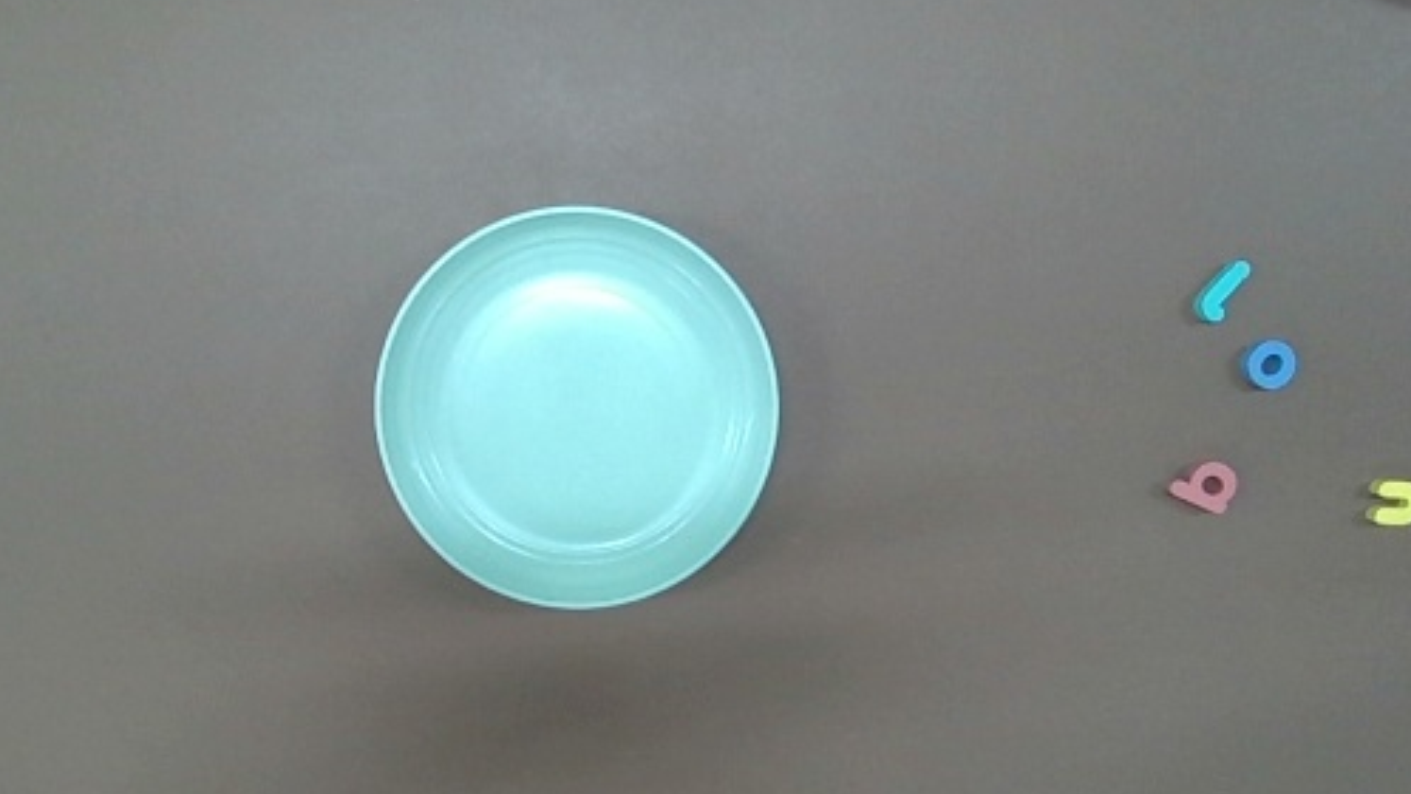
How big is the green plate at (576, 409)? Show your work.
True size ≈ 19.9 cm
Opposite edges: (375, 408), (780, 408)
Size in pixels = 780 - 375 = 405 px
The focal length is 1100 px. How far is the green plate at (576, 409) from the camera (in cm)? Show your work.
Distance = focal length · true size / size in pixels = 1100 · 19.9 / 405 = 54.0 cm
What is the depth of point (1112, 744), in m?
0.596
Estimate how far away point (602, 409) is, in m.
0.560
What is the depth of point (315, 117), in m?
0.540
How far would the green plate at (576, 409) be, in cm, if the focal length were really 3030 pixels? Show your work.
Distance = focal length · true size / size in pixels = 3030 · 19.9 / 405 = 148.9 cm
